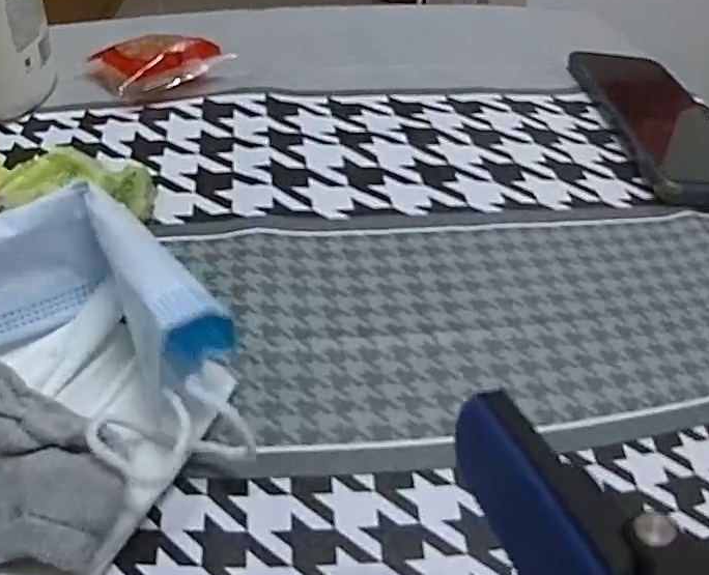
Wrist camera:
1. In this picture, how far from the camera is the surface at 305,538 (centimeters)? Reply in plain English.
In camera coordinates, the surface at 305,538 has a depth of 16.9 cm.
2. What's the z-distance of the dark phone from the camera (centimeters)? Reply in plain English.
The distance from the camera to the dark phone is 33.1 cm.
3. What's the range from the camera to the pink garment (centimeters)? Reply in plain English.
No pink garment in view, so I can't say.
